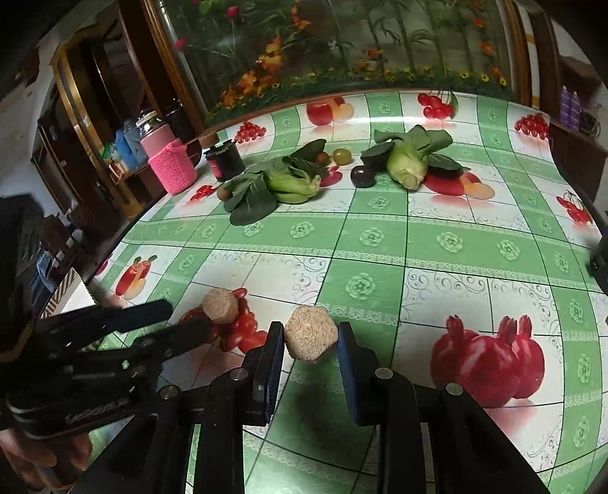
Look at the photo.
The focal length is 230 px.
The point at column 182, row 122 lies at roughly 105.8 centimeters from the camera.
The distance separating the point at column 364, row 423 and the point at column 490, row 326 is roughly 11.5 centimeters.
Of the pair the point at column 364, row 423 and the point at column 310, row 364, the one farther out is the point at column 310, row 364.
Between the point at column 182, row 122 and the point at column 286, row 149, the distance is 117.4 centimeters.
